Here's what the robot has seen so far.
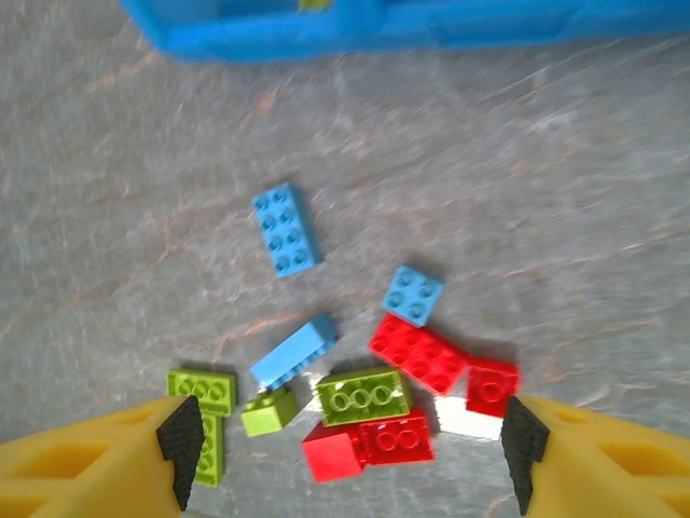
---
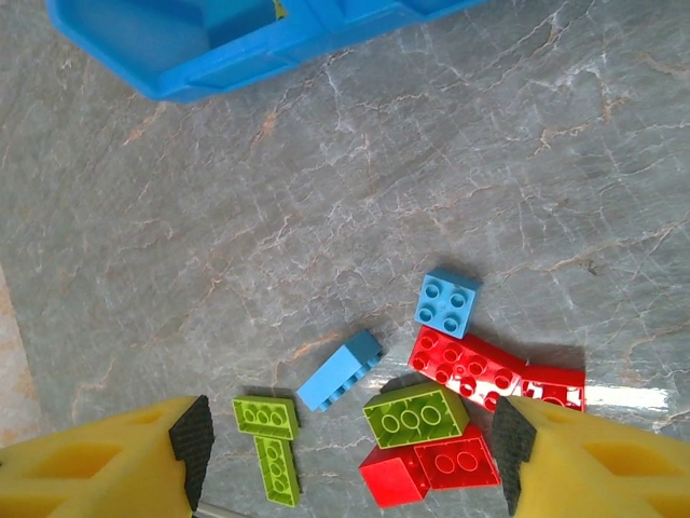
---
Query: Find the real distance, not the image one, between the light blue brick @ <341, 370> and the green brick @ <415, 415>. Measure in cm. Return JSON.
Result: {"answer_cm": 5.7}
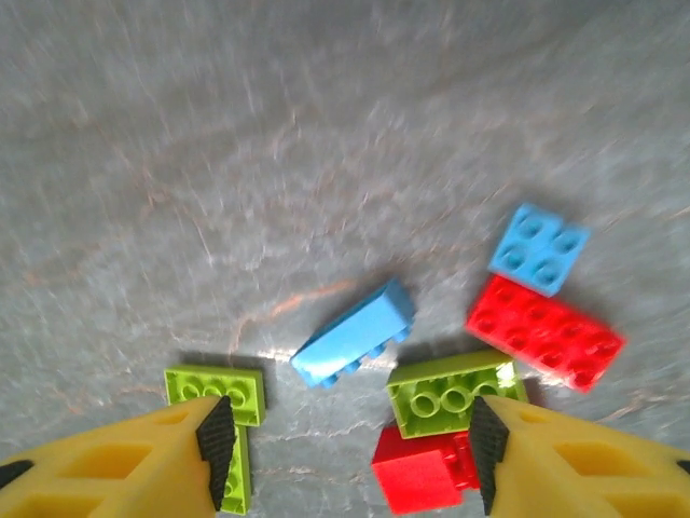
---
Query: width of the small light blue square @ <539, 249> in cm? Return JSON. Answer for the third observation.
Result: {"answer_cm": 3.3}
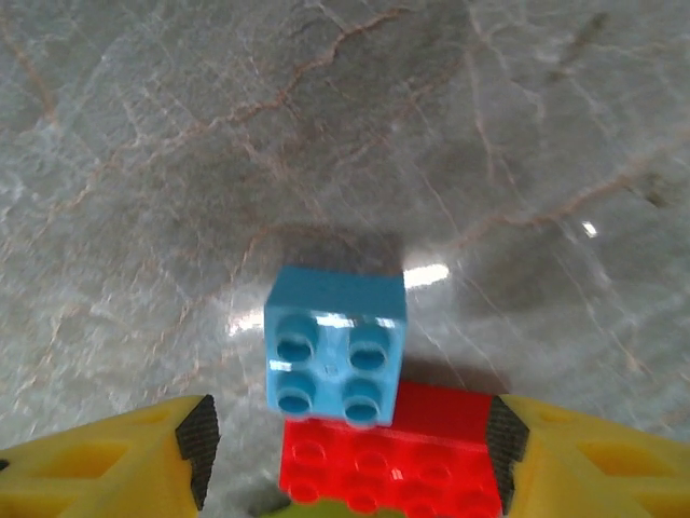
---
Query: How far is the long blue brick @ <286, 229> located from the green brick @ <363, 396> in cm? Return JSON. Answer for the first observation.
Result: {"answer_cm": 13.5}
